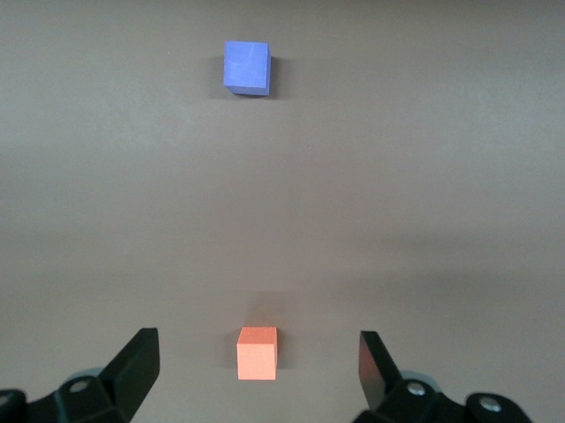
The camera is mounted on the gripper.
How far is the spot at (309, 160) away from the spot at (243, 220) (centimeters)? 14.7
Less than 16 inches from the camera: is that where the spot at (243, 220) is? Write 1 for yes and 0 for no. 0
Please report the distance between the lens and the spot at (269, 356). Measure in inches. 21.6
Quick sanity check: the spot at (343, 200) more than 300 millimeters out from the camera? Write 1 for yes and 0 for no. 1
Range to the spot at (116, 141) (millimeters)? 552
